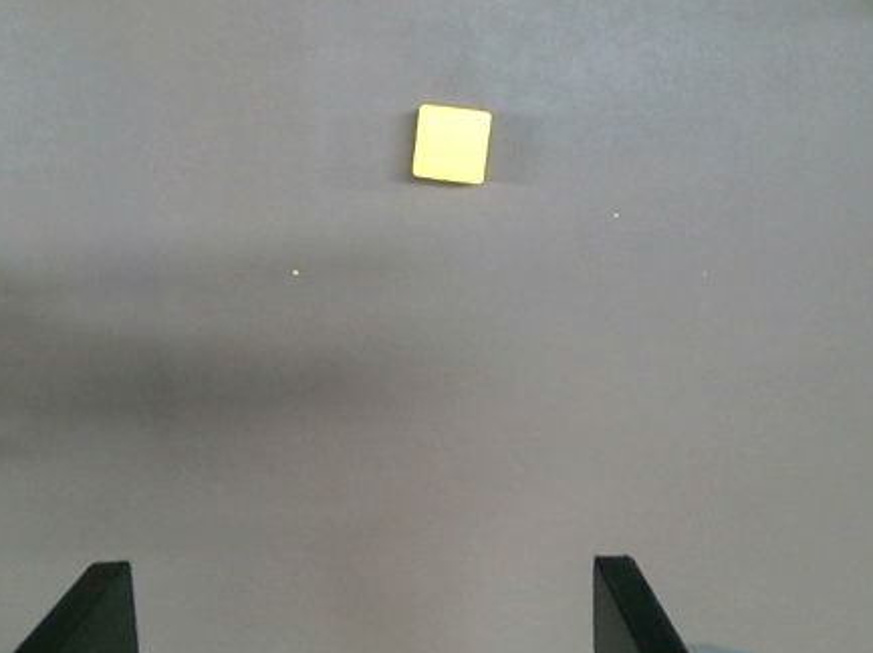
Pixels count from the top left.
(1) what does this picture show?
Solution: a small yellow block sits on a plain grey surface, with two dark gripper fingers poking in at the bottom.
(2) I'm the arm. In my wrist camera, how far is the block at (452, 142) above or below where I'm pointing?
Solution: up: 117mm
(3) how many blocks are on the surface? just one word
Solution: one
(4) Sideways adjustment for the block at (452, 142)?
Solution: right: 39mm
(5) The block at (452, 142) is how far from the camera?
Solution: roughly 537mm
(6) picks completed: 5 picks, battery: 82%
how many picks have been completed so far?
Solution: 5 picks have been completed so far.
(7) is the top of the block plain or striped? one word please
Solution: plain
